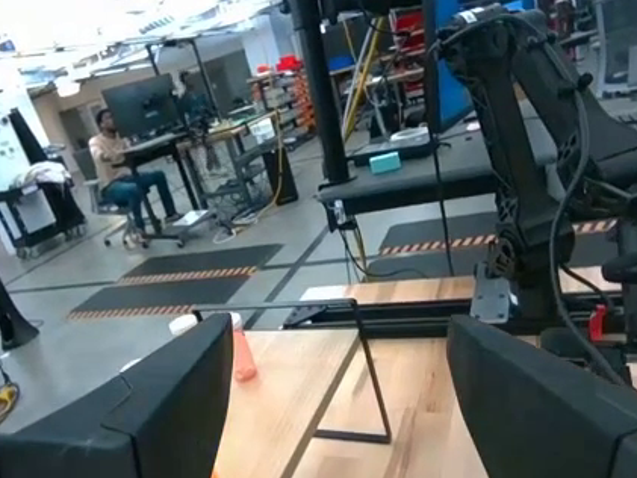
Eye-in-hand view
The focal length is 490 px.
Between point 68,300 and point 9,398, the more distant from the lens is point 68,300.
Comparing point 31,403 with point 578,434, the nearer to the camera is point 578,434.
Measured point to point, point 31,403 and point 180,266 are 1.5 m apart.
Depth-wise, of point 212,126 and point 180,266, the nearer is point 180,266.
